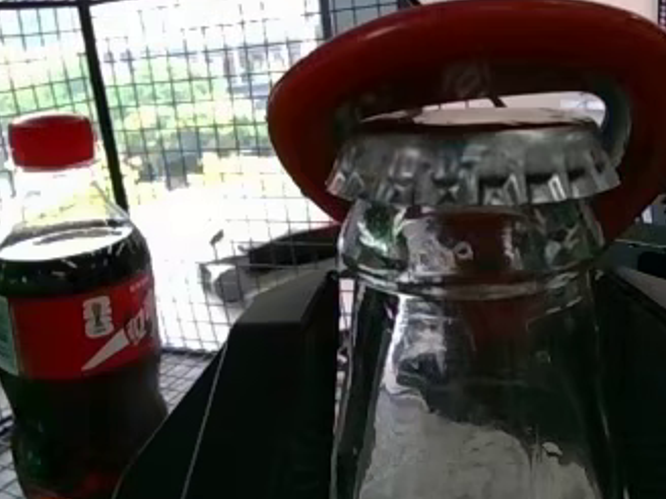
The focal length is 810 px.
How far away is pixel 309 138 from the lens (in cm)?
8.8

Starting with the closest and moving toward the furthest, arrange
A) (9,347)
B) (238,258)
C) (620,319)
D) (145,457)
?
(145,457) → (620,319) → (9,347) → (238,258)

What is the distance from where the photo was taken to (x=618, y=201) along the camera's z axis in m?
0.095

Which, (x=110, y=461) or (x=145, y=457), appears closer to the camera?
(x=145, y=457)

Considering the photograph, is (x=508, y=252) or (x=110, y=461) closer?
(x=508, y=252)

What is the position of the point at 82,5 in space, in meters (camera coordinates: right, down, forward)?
(-0.139, -0.137, 0.458)

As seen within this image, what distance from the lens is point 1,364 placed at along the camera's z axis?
1.027 ft

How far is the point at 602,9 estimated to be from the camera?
7.3cm

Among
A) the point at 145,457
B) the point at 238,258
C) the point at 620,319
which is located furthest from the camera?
the point at 238,258

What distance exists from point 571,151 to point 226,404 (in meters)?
0.043

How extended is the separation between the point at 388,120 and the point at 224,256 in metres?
0.517

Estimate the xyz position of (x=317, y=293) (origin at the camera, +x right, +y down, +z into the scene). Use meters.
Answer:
(-0.002, 0.005, 0.091)

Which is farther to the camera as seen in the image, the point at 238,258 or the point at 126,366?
the point at 238,258

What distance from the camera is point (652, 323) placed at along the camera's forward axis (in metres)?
0.081

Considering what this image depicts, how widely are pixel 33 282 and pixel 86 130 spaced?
0.058m

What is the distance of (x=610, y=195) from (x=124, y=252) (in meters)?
0.241

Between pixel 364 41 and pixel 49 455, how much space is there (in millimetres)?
287

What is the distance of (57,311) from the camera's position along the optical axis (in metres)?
0.294

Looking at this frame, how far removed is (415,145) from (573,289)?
23 millimetres

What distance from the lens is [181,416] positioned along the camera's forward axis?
73mm

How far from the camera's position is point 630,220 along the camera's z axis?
3.82 inches

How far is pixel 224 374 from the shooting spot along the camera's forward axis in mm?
76

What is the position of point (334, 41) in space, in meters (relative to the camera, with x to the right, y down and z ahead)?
(0.000, -0.020, 0.078)
